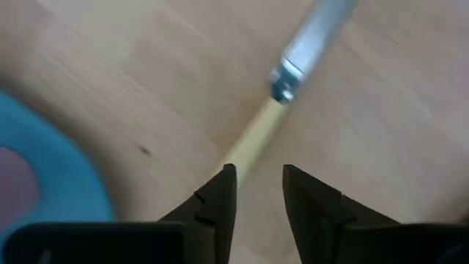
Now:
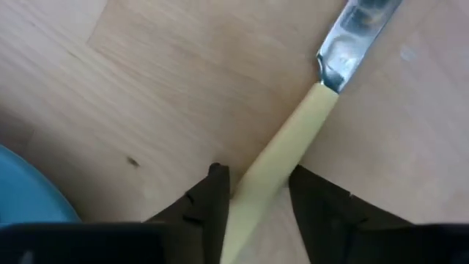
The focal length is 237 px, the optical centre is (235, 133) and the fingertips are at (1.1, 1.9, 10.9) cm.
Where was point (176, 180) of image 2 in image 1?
[175, 165]
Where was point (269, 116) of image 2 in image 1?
[239, 119]
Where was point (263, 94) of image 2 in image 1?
[235, 105]
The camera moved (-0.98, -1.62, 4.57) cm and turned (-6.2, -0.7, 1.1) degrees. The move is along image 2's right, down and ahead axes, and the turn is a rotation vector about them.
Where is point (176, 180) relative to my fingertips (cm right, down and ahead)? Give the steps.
In image 1: (175, 165)
Lens distortion: small
With the camera's turn undone = (175, 165) rotated by (6.2, 0.7, -1.1) degrees = (179, 140)
Shift in y = 140 - 180 = -40 px
Pixels from centre = 140 - 133 = 7 px
Depth = (focal length × move down - pixels from centre × move ahead) / shift = (237 × (-1.62) - 7 × 4.57) / (-40) = (-383.94 - 31.99) / (-40) = -415.93 / (-40) = 10.4 cm
Right of the camera = (x - centre x) × depth / focal length = (176 - 235) × 10.4 / 237 = -2.6 cm
Down from the camera = (y - centre y) × depth / focal length = (180 - 133) × 10.4 / 237 = 2.1 cm
From the fingertips = (right, down, depth) - fingertips = (-2.6, 2.1, 10.4) - (1.1, 1.9, 10.9) = (-3.7, 0.2, -0.5) cm
Would the fingertips close on that exact spot? maybe
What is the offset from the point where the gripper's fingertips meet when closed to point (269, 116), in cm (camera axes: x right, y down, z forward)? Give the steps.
In image 1: (239, 119)
Lens distortion: small
With the camera's turn undone = (239, 119) rotated by (6.2, 0.7, -1.1) degrees = (241, 93)
Shift in x = 241 - 269 = -28 px
Pixels from centre = 241 - 235 = 6 px
Depth = (focal length × move right - pixels from centre × move ahead) / shift = (237 × (-0.98) - 6 × 4.57) / (-28) = (-232.26 - 27.42) / (-28) = -259.68 / (-28) = 9.3 cm
Right of the camera = (x - centre x) × depth / focal length = (269 - 235) × 9.3 / 237 = 1.3 cm
Down from the camera = (y - centre y) × depth / focal length = (116 - 133) × 9.3 / 237 = -0.7 cm
From the fingertips = (right, down, depth) - fingertips = (1.3, -0.7, 9.3) - (1.1, 1.9, 10.9) = (0.2, -2.6, -1.6) cm
Would the fingertips close on that exact spot? no
